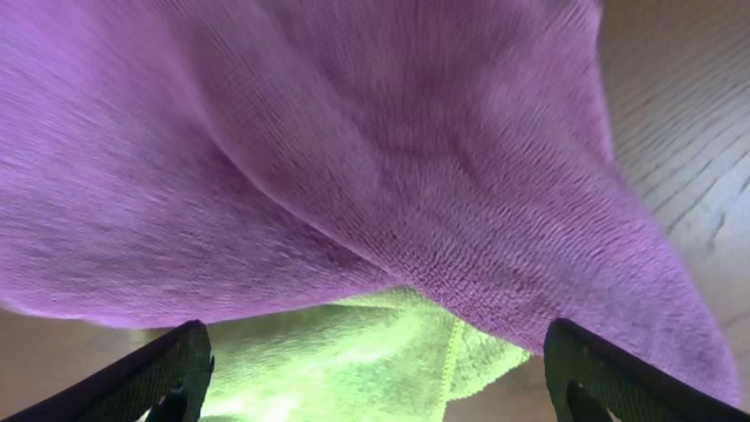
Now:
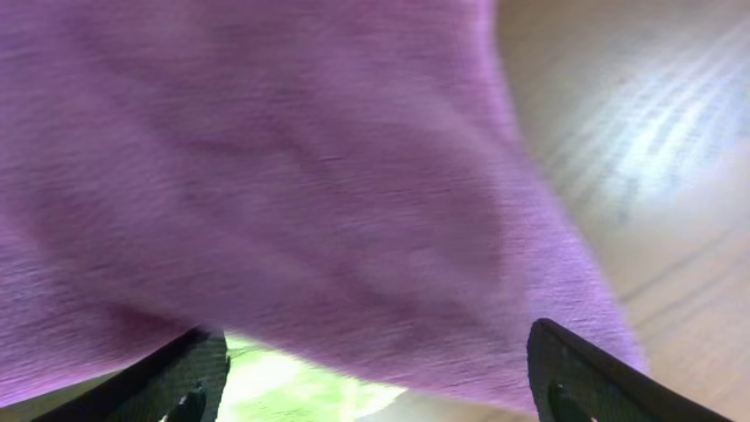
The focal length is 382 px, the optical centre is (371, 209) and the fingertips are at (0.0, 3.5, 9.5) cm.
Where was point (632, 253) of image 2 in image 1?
[721, 281]
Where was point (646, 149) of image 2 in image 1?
[736, 186]
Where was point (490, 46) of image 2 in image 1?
[601, 89]
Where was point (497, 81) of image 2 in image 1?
[603, 116]
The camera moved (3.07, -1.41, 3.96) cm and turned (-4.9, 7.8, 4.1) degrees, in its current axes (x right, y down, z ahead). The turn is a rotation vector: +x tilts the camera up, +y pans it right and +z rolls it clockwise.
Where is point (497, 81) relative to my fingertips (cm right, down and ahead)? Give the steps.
Same point in image 1: (603, 116)
Lens distortion: small, but there's too little parallax to triangulate reliably
Estimated depth ~ 14.4 cm
Right of the camera = (x - centre x) * depth / focal length = (497 - 371) * 14.4 / 382 = 4.7 cm
Down from the camera = (y - centre y) * depth / focal length = (81 - 209) * 14.4 / 382 = -4.8 cm
From the fingertips = (right, down, depth) - fingertips = (4.7, -4.8, 14.4) - (0.0, 3.5, 9.5) = (4.7, -8.3, 4.9) cm
Between the fingers? no
